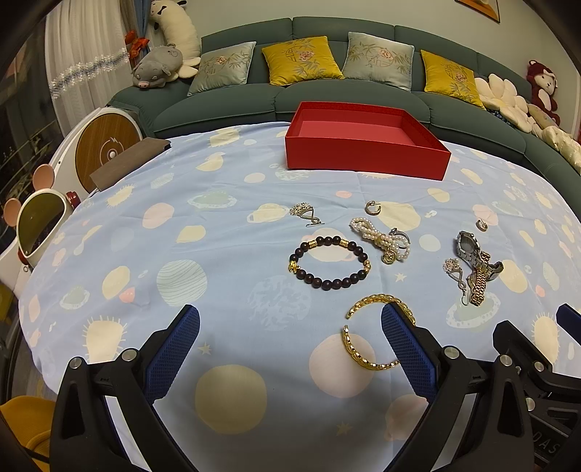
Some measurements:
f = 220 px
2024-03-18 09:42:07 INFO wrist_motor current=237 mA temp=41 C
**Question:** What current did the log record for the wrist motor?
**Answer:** 237 mA

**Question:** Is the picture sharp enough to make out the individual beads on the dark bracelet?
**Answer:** Yes, the image is sharp and evenly lit, so the separate beads are easy to see.

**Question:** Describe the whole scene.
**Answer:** Several pieces of jewellery are spread over a table covered with a patterned pale blue cloth, with an open container near the far edge. Behind the table is a curved sofa with cushions and soft toys on it. Black gripper fingers reach in from the bottom of the picture.

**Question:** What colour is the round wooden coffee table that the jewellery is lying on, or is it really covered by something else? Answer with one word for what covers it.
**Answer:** Tablecloth

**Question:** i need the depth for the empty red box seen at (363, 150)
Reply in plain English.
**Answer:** The depth is 26.7 centimeters.

